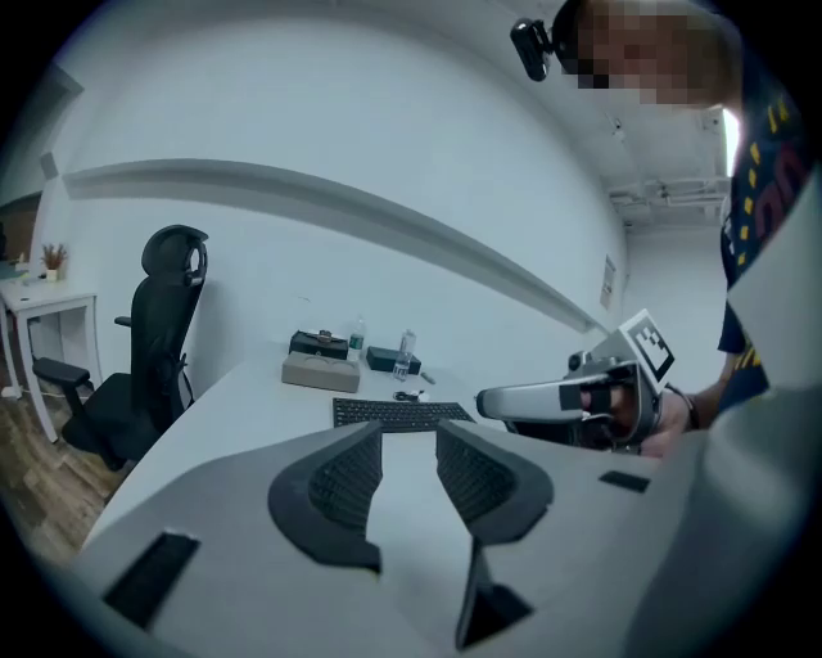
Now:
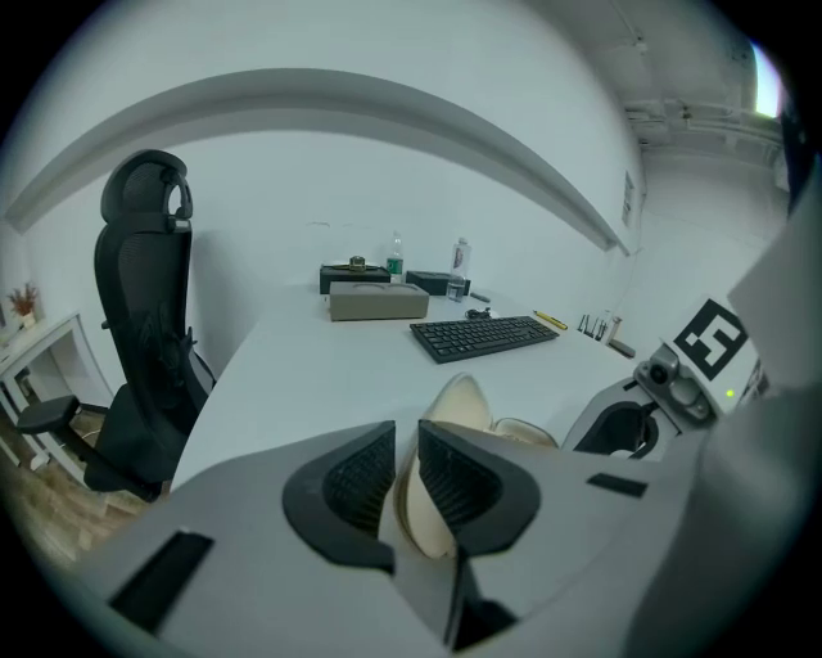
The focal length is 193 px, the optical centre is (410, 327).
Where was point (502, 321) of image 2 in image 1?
[421, 406]
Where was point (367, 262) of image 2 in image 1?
[334, 335]
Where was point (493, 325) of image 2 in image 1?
[408, 409]
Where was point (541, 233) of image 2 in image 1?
[506, 320]
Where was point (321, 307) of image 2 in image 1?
[282, 368]
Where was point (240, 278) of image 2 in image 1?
[234, 325]
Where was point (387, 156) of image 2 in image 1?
[364, 251]
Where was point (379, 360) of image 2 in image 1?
[296, 419]
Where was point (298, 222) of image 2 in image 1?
[286, 294]
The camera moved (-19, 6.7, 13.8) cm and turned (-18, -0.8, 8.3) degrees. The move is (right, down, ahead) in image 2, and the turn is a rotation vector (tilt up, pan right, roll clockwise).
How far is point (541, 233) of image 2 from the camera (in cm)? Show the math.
Same point in image 1: (506, 320)
Lens distortion: too large to triangulate
Depth by eye: about 101.9 cm
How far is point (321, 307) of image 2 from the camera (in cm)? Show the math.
Same point in image 1: (282, 368)
Lens distortion: too large to triangulate
Depth by eye: about 50.1 cm
